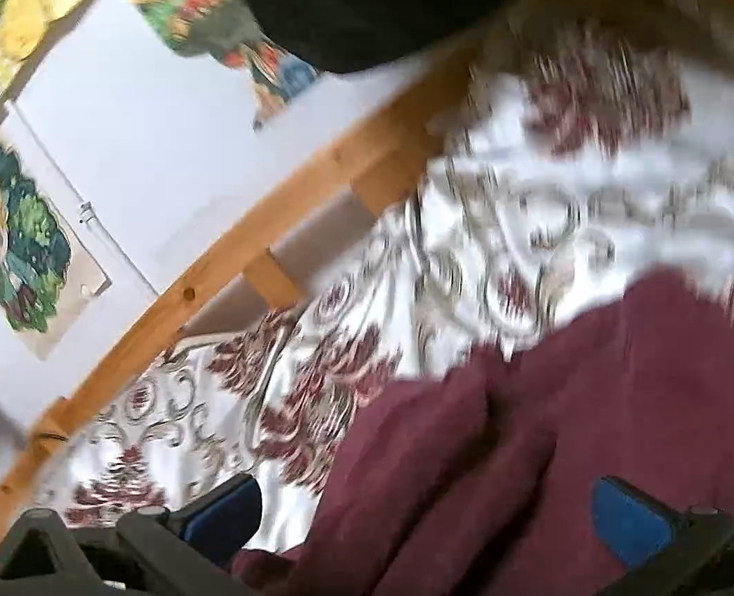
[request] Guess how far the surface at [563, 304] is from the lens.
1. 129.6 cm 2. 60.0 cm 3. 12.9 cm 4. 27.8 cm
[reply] 4. 27.8 cm
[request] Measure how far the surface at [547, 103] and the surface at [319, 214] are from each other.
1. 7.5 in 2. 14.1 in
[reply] 2. 14.1 in
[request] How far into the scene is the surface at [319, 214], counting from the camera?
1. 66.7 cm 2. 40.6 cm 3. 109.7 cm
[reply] 1. 66.7 cm
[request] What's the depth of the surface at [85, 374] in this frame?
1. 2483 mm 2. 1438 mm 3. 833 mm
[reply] 3. 833 mm
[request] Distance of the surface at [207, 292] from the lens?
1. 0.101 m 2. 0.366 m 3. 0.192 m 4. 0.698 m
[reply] 4. 0.698 m
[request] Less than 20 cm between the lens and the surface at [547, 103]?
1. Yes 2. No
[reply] 2. No
